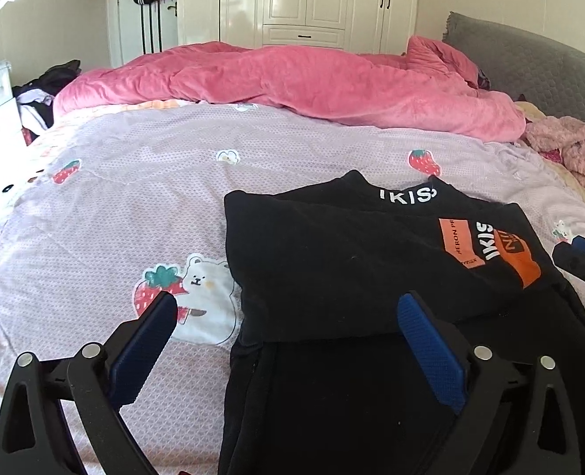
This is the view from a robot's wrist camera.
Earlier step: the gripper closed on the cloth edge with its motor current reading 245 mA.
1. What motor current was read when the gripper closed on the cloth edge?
245 mA
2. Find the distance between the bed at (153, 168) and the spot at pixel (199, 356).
Straight line: 26.9 cm.
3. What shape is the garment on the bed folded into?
Roughly a rectangle
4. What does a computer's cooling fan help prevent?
It helps prevent the computer's parts from overheating.
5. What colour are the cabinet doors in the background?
The cabinet doors are white or cream.
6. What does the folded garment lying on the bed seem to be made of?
It seems to be made of soft knitted fabric, like cotton.
